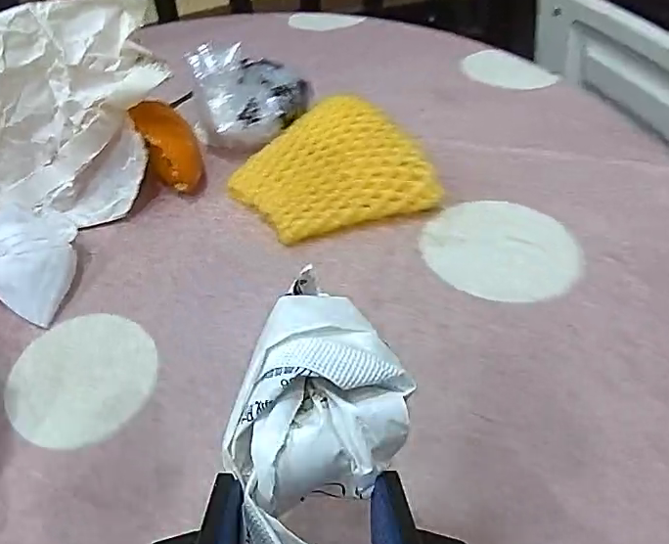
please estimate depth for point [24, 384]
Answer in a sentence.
The z-distance from the camera to point [24, 384] is 22.5 centimeters.
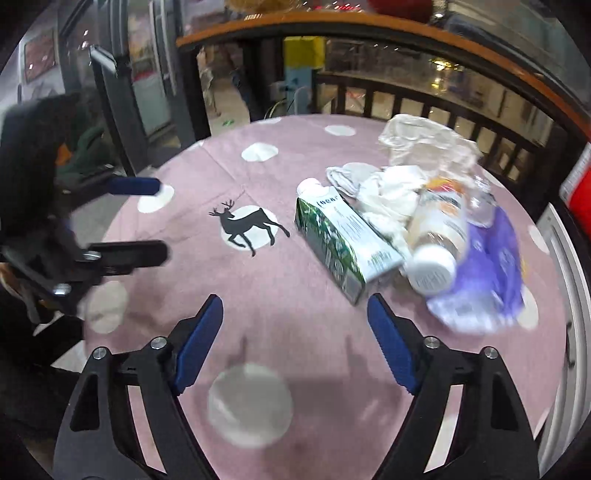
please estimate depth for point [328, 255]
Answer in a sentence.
The z-distance from the camera to point [328, 255] is 20.3 centimeters.
